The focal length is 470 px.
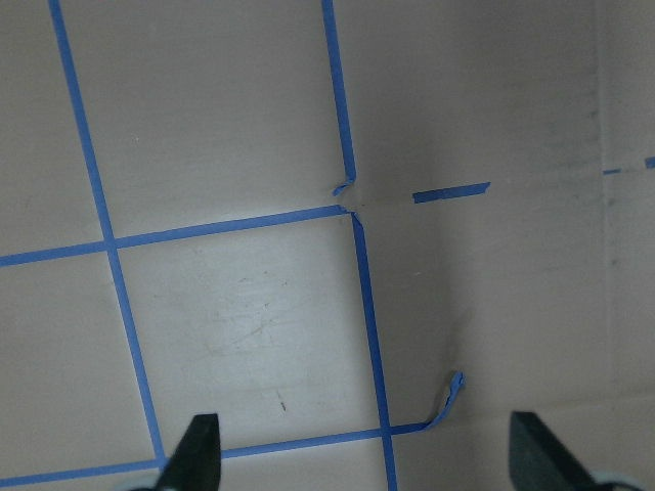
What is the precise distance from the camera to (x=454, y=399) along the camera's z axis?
49.6 centimetres

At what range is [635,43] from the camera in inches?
16.98

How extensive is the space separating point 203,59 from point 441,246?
0.284 meters

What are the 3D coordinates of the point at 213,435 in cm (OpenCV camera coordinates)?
(-3.4, 5.5, 13.6)

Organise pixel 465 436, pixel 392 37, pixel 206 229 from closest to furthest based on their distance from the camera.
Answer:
1. pixel 392 37
2. pixel 206 229
3. pixel 465 436

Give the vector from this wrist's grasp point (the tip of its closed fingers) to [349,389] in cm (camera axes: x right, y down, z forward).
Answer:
(0.6, 9.2, 33.2)

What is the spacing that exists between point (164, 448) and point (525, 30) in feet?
1.802

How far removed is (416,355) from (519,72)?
0.954 feet

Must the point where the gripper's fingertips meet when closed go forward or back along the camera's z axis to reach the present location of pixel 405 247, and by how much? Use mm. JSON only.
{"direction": "forward", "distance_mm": 305}

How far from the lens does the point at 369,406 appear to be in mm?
497

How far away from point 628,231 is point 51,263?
569mm

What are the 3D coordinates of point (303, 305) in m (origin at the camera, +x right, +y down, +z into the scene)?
(-0.029, 0.061, 0.476)

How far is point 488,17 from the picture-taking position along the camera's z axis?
0.427 metres

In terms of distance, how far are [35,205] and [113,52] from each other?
0.164 metres

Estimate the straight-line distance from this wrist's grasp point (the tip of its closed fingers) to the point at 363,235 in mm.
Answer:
311

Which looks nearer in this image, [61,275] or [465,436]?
[61,275]

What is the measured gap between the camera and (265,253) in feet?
1.528

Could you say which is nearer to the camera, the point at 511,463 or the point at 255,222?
the point at 511,463

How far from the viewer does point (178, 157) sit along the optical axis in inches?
17.63

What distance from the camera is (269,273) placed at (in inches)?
18.49

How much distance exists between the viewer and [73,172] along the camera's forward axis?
0.450 metres

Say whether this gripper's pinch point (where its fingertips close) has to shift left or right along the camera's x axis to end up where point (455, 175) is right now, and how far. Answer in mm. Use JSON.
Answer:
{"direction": "right", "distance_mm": 107}

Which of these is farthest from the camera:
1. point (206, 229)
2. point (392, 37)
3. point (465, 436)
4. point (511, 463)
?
point (465, 436)

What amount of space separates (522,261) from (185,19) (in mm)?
390

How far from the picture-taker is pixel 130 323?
478mm

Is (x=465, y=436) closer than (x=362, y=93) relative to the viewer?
No

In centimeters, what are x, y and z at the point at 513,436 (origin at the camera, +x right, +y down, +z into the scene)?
(5.5, 5.8, 14.3)
